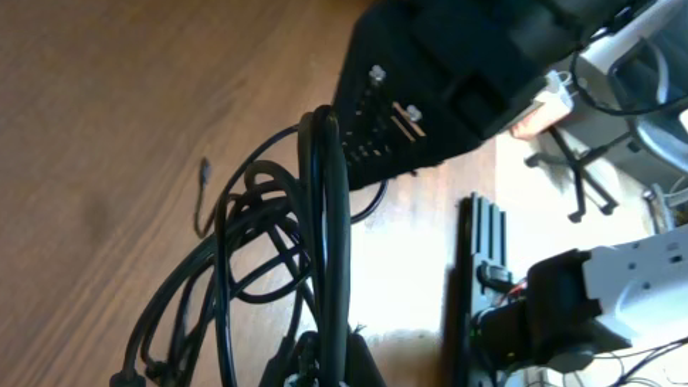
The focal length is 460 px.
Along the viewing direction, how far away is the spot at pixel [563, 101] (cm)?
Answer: about 223.6 centimetres
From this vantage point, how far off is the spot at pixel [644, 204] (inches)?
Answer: about 111.2 inches
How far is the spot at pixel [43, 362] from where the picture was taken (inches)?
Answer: about 12.1 inches
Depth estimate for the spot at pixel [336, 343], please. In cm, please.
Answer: about 8.3 centimetres
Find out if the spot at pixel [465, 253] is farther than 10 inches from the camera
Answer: yes
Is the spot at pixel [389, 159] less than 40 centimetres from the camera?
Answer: yes
